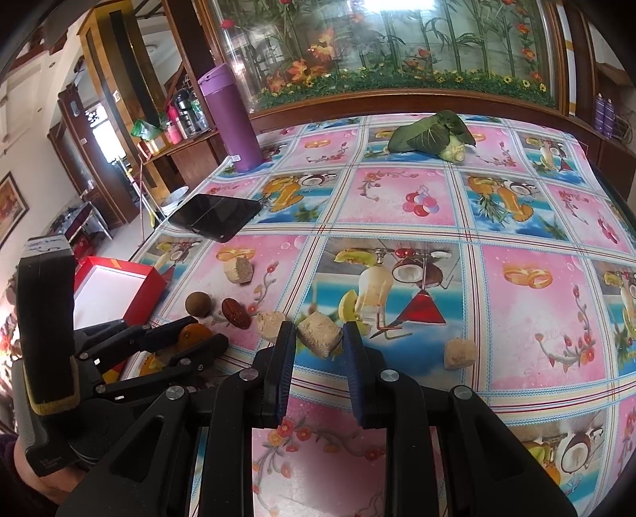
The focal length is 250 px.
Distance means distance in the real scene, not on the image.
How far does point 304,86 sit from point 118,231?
3.459m

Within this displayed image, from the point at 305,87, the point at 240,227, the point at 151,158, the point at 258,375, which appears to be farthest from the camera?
the point at 151,158

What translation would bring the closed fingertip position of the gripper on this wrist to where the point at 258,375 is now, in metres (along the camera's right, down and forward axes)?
(-0.021, 0.002, -0.051)

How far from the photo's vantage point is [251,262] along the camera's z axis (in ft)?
0.795

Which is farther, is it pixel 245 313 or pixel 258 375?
pixel 245 313

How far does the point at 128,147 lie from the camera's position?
1.504m

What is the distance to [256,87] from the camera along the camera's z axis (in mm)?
1119

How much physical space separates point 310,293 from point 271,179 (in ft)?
0.813

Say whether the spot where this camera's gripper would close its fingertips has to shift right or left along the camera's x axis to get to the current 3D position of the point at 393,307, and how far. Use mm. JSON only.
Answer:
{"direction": "right", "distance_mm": 55}

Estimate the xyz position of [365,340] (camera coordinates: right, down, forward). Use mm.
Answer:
(34, 51, 158)

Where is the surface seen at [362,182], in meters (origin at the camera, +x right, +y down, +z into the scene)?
(0.059, -0.107, 0.299)

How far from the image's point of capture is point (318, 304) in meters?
0.188

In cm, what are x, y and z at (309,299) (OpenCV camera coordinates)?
(-0.6, 2.7, 19.4)

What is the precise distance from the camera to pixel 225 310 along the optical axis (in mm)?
189

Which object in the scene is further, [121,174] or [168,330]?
[121,174]

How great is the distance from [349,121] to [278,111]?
89.4cm

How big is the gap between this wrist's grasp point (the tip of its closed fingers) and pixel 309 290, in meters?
0.073

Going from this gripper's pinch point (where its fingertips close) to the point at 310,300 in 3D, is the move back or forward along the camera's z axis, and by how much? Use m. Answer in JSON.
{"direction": "forward", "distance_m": 0.064}

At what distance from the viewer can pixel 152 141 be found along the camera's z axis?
1380 mm

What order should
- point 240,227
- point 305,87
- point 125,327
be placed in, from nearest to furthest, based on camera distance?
point 125,327 → point 240,227 → point 305,87

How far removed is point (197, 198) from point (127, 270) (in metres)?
0.171

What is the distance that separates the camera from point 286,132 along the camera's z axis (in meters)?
0.507

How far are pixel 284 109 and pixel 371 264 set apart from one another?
1228 mm

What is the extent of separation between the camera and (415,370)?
0.440 feet

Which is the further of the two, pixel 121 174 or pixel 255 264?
pixel 121 174

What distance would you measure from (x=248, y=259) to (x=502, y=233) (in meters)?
0.259

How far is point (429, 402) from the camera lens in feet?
0.223
